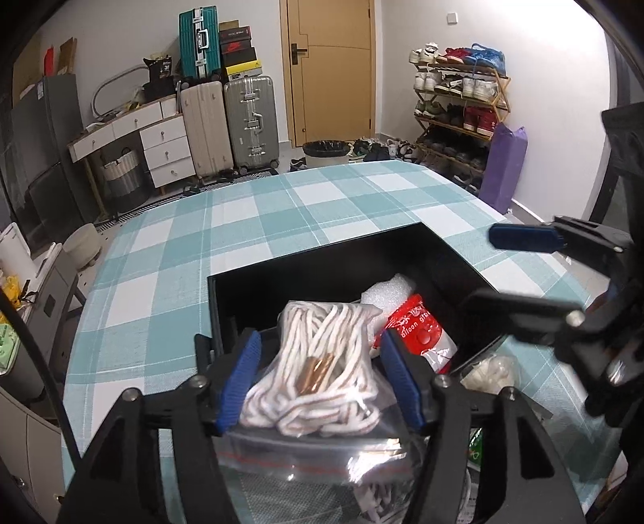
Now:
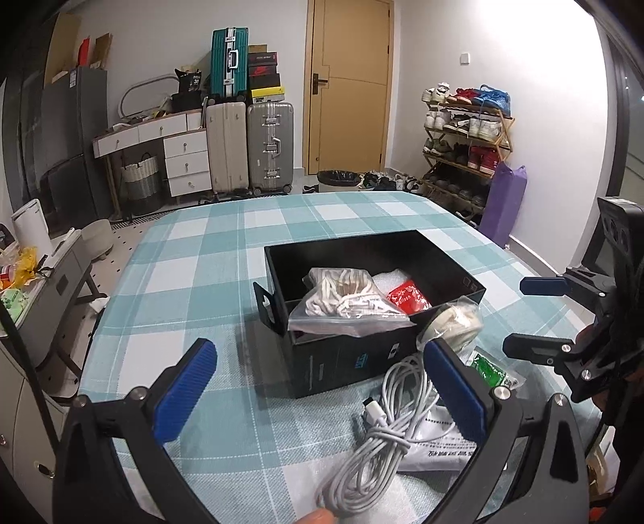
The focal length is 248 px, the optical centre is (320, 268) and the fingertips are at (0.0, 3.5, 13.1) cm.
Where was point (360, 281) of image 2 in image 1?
[346, 343]
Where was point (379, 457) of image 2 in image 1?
out of view
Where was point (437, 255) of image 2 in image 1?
[448, 255]
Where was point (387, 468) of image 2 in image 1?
out of view
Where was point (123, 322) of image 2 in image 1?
[87, 367]
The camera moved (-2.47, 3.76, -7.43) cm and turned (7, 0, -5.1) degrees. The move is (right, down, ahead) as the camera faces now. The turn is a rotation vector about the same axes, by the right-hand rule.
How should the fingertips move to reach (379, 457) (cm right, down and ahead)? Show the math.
In image 1: out of view, so can't triangulate
Depth by eye ≈ 12.2 cm
Right of the camera ≈ 3.8 cm
Down from the camera ≈ 12.2 cm
From the fingertips = (right, down, depth) - fingertips = (3.8, 12.2, 12.2) - (0.0, 3.5, 13.1) = (3.8, 8.7, -0.9) cm
Between the fingers? no
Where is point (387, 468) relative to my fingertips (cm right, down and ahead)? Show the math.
In image 1: out of view, so can't triangulate
Depth by eye ≈ 11.8 cm
Right of the camera ≈ 4.4 cm
Down from the camera ≈ 13.2 cm
From the fingertips = (right, down, depth) - fingertips = (4.4, 13.2, 11.8) - (0.0, 3.5, 13.1) = (4.4, 9.7, -1.3) cm
Between the fingers? no
